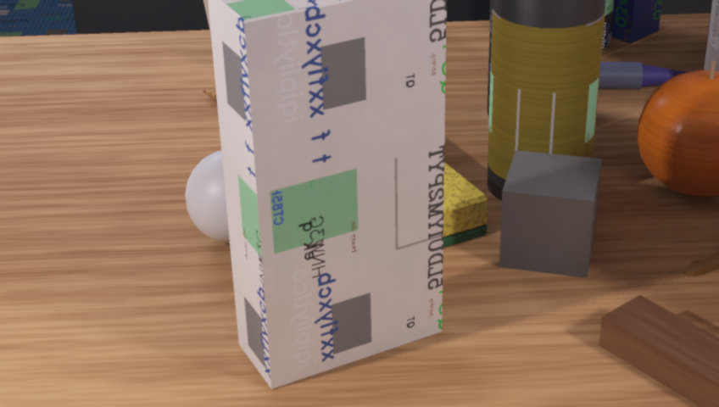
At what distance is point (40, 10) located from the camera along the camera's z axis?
3.453 metres

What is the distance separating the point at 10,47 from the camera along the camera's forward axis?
0.902 m

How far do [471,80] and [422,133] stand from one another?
32.0 cm

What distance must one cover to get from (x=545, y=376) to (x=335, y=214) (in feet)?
0.408

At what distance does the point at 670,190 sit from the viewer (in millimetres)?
694

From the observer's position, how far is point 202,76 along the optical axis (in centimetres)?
84.7

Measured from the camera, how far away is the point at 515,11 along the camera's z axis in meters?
0.627

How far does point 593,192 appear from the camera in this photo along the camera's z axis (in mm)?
602

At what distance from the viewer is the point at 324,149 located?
500 millimetres

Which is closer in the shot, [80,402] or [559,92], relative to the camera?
[80,402]

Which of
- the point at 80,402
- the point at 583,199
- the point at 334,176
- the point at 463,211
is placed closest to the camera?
the point at 334,176

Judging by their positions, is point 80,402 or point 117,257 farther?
point 117,257

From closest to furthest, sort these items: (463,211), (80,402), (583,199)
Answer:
(80,402) → (583,199) → (463,211)

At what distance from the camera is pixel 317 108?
489 millimetres

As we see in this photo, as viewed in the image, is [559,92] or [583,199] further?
[559,92]

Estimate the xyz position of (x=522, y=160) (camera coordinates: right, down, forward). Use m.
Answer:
(0.086, -0.022, 0.633)

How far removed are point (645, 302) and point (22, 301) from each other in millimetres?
308

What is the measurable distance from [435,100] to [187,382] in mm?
171

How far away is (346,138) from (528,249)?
0.156m

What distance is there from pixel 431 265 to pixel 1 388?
0.671ft

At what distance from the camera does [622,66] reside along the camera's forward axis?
2.633 feet

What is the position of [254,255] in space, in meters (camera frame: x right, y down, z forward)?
(-0.045, 0.022, 0.517)

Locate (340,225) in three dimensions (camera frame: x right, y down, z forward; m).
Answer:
(-0.008, 0.009, 0.522)
